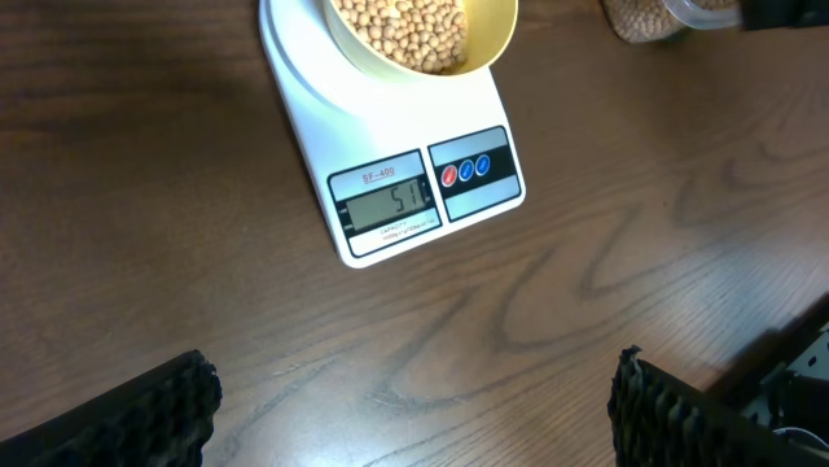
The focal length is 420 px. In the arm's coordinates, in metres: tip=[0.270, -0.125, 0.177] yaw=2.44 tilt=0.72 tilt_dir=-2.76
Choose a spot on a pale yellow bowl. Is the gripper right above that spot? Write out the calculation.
Pale yellow bowl: pixel (485, 47)
Where the gripper would land: (302, 330)
Error right in the picture ≈ 0.089 m
Error up in the picture ≈ 0.173 m
Picture right, in the arm's axes = (cos(yaw), sin(yaw)) = (cos(2.44), sin(2.44)) = (-0.764, 0.645)
Picture up, in the arm's axes = (-sin(yaw), cos(yaw)) = (-0.645, -0.764)
Move = error right × picture right + error up × picture up = 0.089 × (-0.764, 0.645) + 0.173 × (-0.645, -0.764) = (-0.180, -0.075) m
Target = tip + move = (0.270, -0.125) + (-0.180, -0.075) = (0.090, -0.200) m
Distance to move = √((-0.180)² + (-0.075)²) = 0.195 m
Lined up (within 0.02 m)? 0.195 ≥ 0.02, so no
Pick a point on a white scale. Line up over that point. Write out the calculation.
White scale: pixel (407, 144)
Where the gripper would land: (302, 330)
Error right in the picture ≈ 0.059 m
Error up in the picture ≈ 0.124 m
Picture right, in the arm's axes = (cos(yaw), sin(yaw)) = (cos(2.44), sin(2.44)) = (-0.764, 0.645)
Picture up, in the arm's axes = (-sin(yaw), cos(yaw)) = (-0.645, -0.764)
Move = error right × picture right + error up × picture up = 0.059 × (-0.764, 0.645) + 0.124 × (-0.645, -0.764) = (-0.125, -0.057) m
Target = tip + move = (0.270, -0.125) + (-0.125, -0.057) = (0.145, -0.182) m
Distance to move = √((-0.125)² + (-0.057)²) = 0.137 m
Lined up before moving (within 0.02 m)? 0.137 ≥ 0.02, so no
